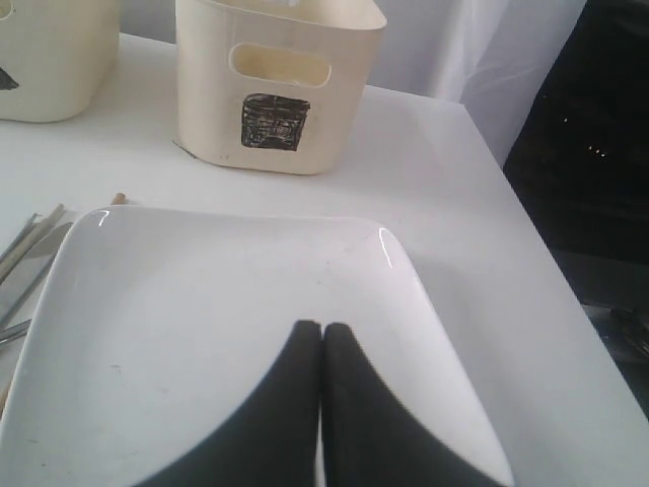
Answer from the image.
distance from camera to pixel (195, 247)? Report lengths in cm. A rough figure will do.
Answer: Somewhere near 37 cm.
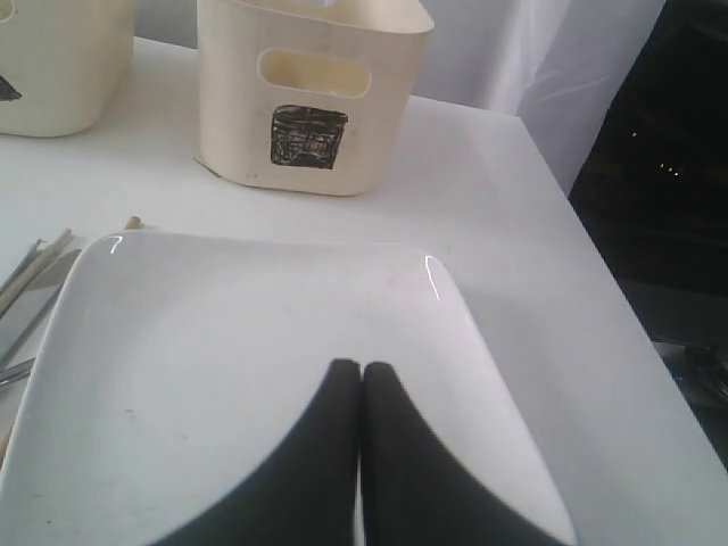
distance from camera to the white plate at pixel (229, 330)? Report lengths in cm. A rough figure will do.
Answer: Somewhere near 34 cm.
